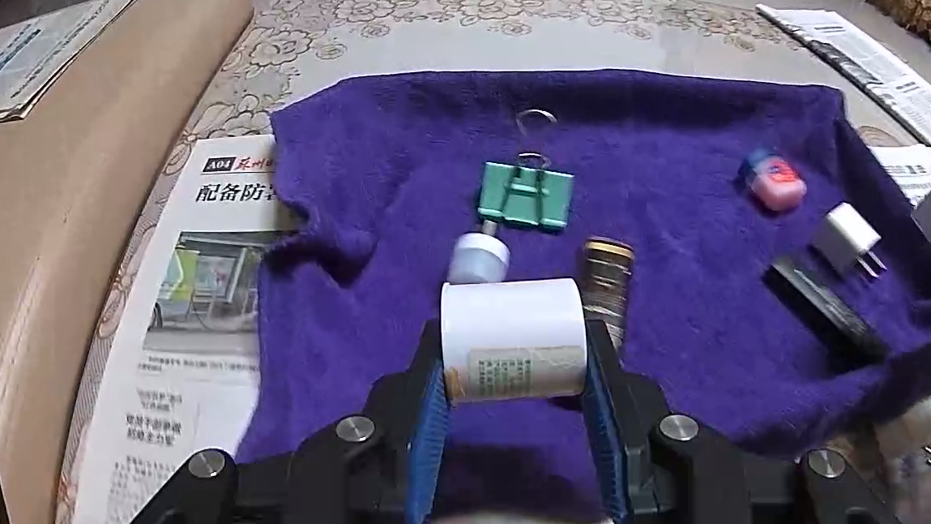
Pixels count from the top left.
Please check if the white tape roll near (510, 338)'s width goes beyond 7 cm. no
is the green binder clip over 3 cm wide yes
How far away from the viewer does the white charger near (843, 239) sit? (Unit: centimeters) 22.3 cm
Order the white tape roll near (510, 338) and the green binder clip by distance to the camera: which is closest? the white tape roll
